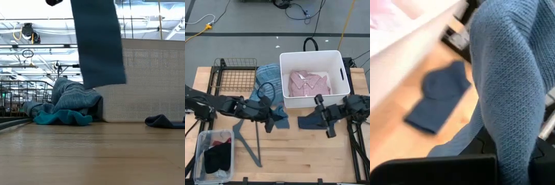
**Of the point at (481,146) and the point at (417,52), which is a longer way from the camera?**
The point at (417,52).

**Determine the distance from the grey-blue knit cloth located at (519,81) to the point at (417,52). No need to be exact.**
13 in.

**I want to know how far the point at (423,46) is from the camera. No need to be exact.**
15 in.

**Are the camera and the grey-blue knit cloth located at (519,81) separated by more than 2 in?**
Yes.

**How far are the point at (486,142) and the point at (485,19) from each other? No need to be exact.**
2 in.

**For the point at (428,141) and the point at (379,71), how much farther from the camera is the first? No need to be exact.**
6 in.

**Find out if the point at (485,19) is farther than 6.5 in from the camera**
No.

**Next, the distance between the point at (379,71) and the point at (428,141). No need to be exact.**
8 in.

